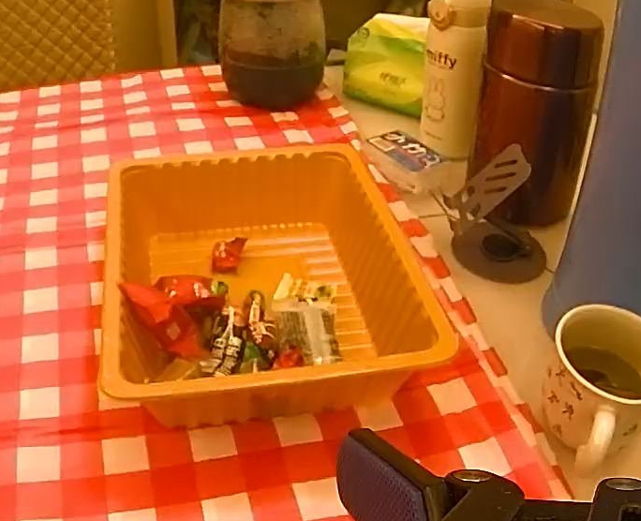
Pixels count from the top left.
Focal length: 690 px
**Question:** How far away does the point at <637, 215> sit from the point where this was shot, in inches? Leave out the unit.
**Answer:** 17.1

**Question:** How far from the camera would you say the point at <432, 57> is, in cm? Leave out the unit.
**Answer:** 70.0

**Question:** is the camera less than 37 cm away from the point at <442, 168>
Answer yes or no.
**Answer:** No

